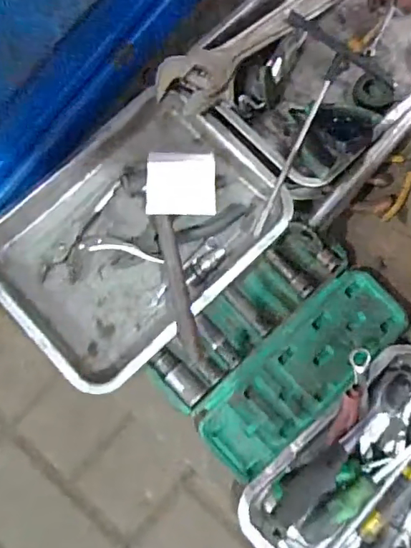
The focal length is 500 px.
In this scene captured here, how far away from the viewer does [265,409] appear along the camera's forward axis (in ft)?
2.077

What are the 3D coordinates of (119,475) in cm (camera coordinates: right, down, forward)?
(-10.6, 25.1, 65.0)

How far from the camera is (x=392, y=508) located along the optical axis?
0.587 metres

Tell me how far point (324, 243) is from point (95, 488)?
16.63 inches

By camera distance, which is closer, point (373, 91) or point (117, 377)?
point (117, 377)

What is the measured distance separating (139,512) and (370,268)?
1.411ft

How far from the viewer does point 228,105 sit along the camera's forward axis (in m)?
0.650

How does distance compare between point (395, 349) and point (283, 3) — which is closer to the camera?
point (395, 349)

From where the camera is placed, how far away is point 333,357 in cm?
64.3

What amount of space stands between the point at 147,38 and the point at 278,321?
40.1cm

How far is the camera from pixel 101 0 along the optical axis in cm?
57.4

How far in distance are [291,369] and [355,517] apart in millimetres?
180

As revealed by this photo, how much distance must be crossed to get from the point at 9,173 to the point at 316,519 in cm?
54.7

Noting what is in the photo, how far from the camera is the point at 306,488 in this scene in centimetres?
60.1

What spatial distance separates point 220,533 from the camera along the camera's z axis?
632mm

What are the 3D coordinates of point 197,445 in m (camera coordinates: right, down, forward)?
(-0.008, 0.213, 0.638)

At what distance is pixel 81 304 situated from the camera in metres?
0.665

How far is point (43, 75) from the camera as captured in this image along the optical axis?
59.1cm

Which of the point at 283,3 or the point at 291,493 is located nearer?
the point at 291,493

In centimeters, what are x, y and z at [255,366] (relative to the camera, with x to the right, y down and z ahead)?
(6.4, 11.6, 63.8)

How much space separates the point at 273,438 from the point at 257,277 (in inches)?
7.90
